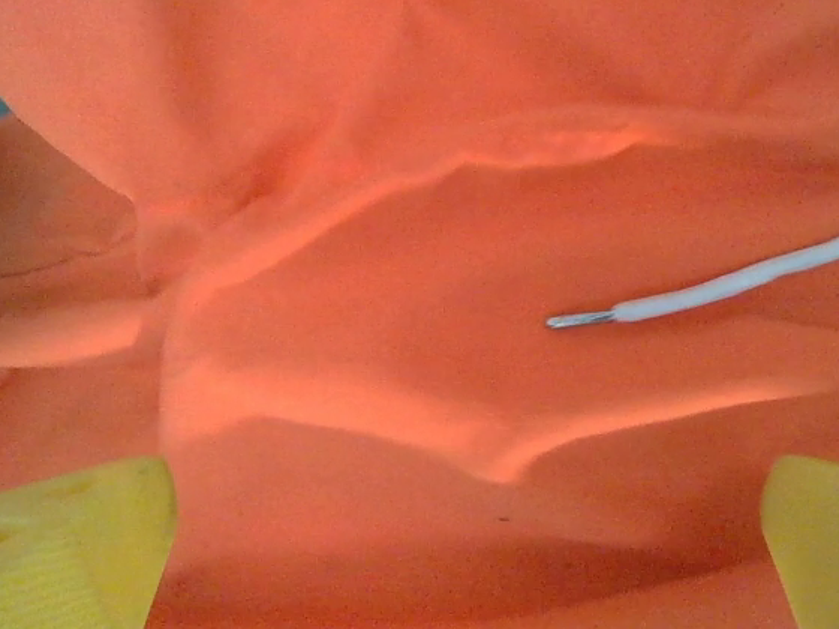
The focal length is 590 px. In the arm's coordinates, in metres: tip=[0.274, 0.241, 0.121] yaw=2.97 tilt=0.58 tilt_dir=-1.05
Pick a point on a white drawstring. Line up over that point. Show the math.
White drawstring: at (746, 277)
Going straight down, the gripper lands at: (591, 369)
Error right in the picture ≈ 0.045 m
Error up in the picture ≈ 0.030 m
Picture right, in the arm's axes = (cos(yaw), sin(yaw)) = (cos(2.97), sin(2.97)) = (-0.985, 0.171)
Picture up, in the arm's axes = (-sin(yaw), cos(yaw)) = (-0.171, -0.985)
Move = error right × picture right + error up × picture up = 0.045 × (-0.985, 0.171) + 0.030 × (-0.171, -0.985) = (-0.049, -0.022) m
New position = tip + move = (0.274, 0.241) + (-0.049, -0.022) = (0.225, 0.219) m
Length of the move = √((-0.049)² + (-0.022)²) = 0.054 m
Lined up before moving (within 0.02 m)? 0.054 ≥ 0.02, so no
